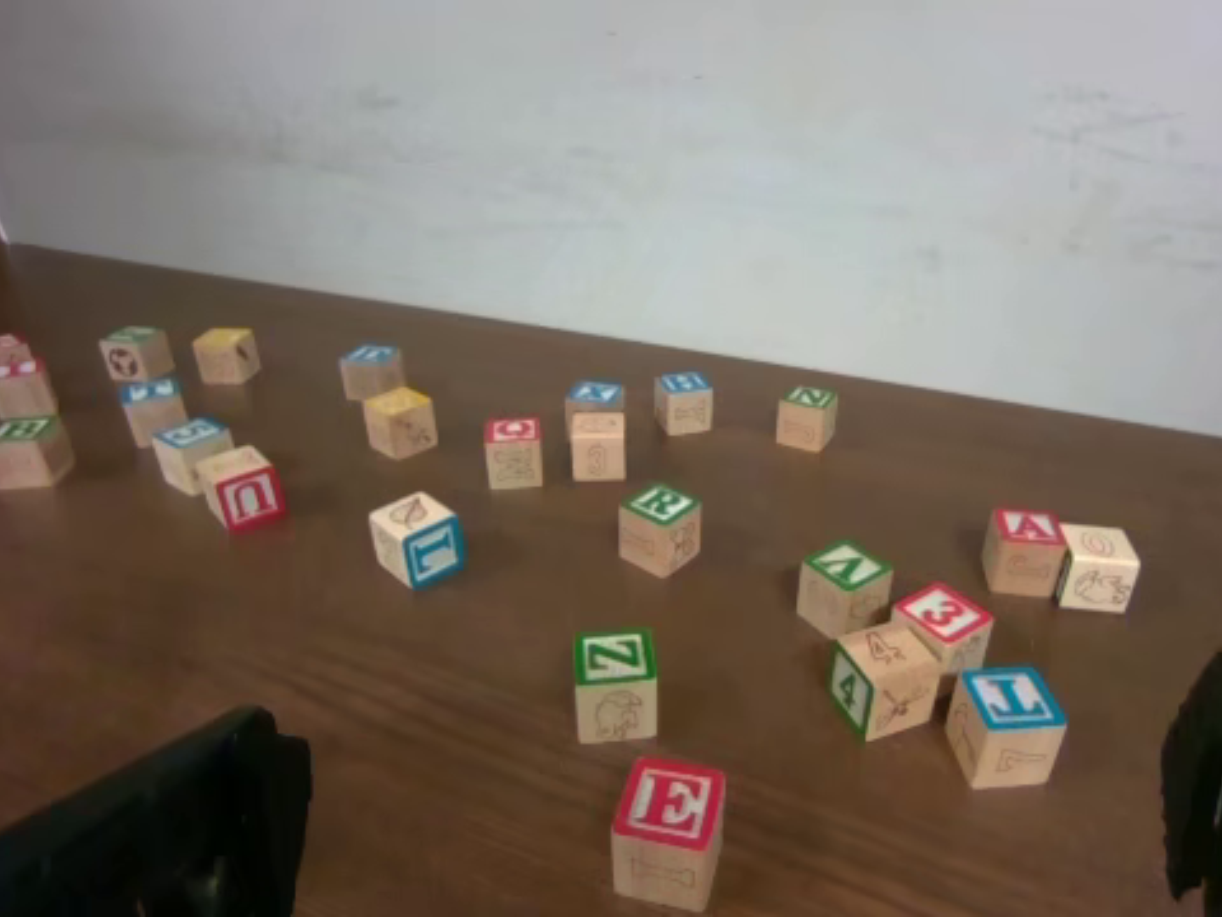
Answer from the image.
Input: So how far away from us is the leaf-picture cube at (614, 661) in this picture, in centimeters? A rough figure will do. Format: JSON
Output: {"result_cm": 31}
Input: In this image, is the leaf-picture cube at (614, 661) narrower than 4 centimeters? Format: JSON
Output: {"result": true}
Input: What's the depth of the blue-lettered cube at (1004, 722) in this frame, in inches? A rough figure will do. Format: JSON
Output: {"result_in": 11}
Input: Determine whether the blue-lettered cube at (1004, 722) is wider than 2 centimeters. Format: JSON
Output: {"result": true}
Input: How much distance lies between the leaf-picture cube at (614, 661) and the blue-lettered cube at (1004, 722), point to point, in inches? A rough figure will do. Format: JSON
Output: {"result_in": 6}
